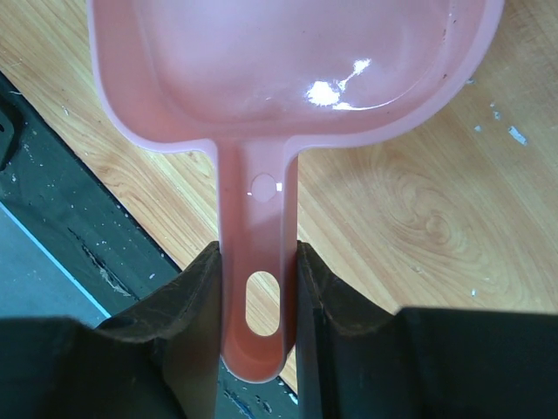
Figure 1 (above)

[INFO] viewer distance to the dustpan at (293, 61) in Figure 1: 14 cm
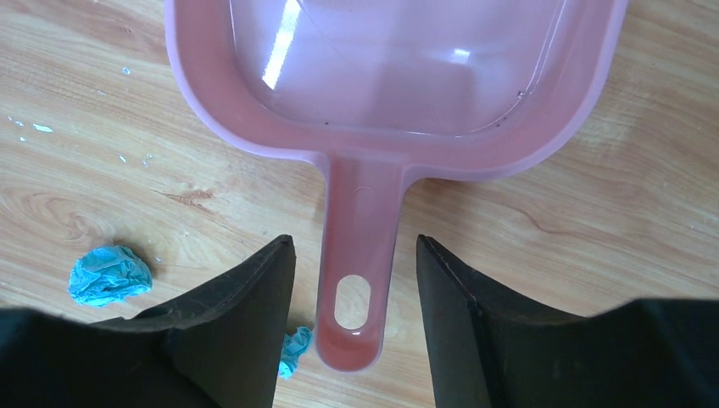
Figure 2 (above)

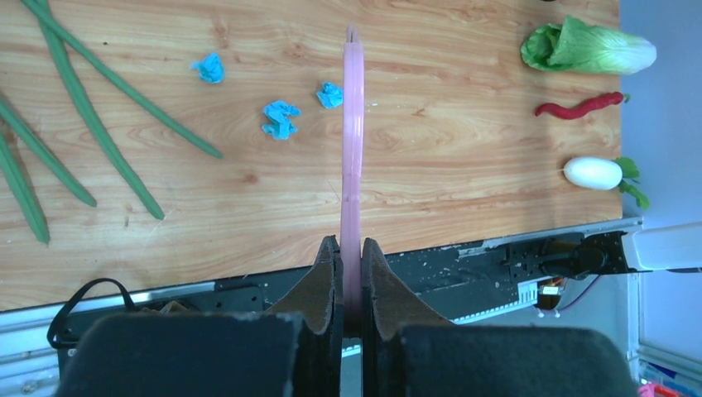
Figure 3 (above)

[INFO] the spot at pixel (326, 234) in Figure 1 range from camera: 20 cm
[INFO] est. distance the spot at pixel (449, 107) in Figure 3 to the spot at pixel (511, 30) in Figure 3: 20 cm
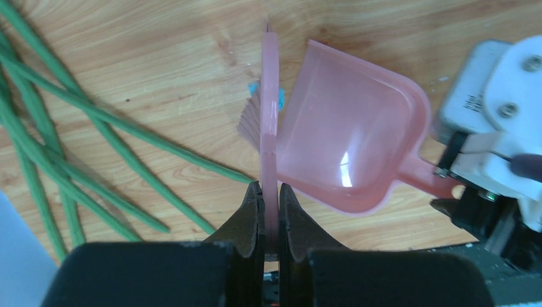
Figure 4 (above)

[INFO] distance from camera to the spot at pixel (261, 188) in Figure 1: 12 cm
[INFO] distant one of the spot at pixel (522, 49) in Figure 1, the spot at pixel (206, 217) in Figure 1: The spot at pixel (206, 217) in Figure 1
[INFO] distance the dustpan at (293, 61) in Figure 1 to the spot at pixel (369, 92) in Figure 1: 3 cm
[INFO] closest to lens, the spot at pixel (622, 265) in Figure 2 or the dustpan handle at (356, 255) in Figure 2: The dustpan handle at (356, 255) in Figure 2
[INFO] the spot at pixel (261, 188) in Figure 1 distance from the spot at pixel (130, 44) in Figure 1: 9 cm
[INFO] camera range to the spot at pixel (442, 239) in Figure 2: 17 cm
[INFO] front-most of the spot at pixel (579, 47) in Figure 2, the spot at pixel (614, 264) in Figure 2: The spot at pixel (579, 47) in Figure 2
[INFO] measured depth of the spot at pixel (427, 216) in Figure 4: 33 cm
